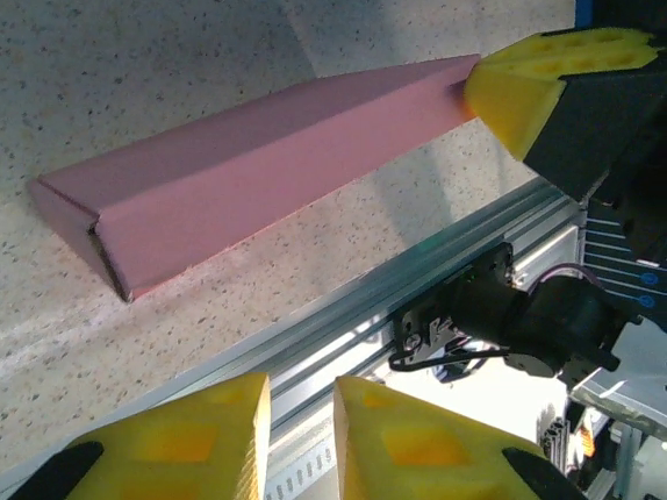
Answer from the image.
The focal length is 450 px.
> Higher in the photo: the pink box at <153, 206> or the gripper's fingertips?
the pink box at <153, 206>
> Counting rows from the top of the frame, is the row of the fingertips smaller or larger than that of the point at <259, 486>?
smaller
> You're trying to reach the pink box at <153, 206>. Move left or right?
left
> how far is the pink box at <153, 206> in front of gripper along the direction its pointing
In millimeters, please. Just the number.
57
